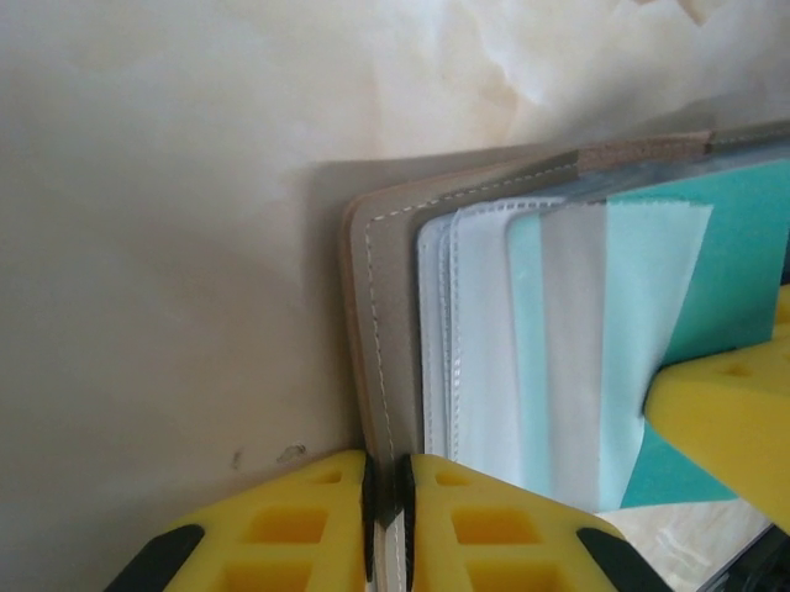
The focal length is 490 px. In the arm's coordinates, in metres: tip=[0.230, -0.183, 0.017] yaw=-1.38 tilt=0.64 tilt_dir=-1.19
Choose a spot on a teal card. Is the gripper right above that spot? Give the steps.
Teal card: pixel (722, 259)
Going straight down, the gripper lands at: (391, 477)
Gap right in the image ≈ 0.065 m
Gap up in the image ≈ 0.039 m
Image right, in the arm's axes = (cos(yaw), sin(yaw)) = (cos(-1.38), sin(-1.38)) = (0.190, -0.982)
Image up, in the arm's axes = (-sin(yaw), cos(yaw)) = (0.982, 0.190)
Move = gap right · image right + gap up · image up = 0.065 · (0.190, -0.982) + 0.039 · (0.982, 0.190) = (0.051, -0.056) m
Target = tip + move = (0.230, -0.183) + (0.051, -0.056) = (0.281, -0.239) m
Distance to move = √(0.051² + (-0.056)²) = 0.076 m
Lined up (within 0.02 m)? 0.076 ≥ 0.02, so no
